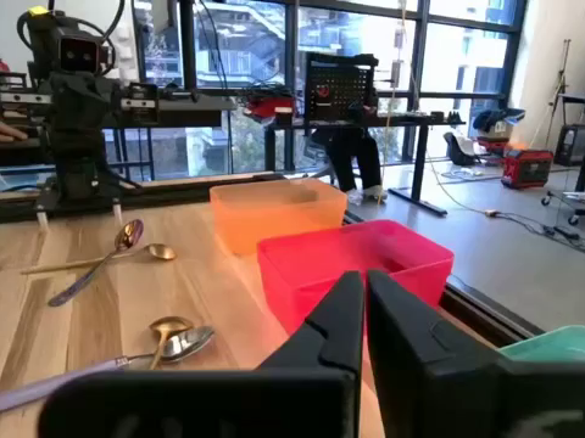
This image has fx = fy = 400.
Operator: between the surface at (224,99) and the surface at (57,313) which is further from camera
Robot: The farther one is the surface at (224,99).
Operator: Quick one: the surface at (79,302) or the surface at (151,118), which is farther out from the camera?
Robot: That's the surface at (151,118).
Operator: Distance of the surface at (189,343) from the lens, in centimeters?
Robot: That's 35.7 centimeters.
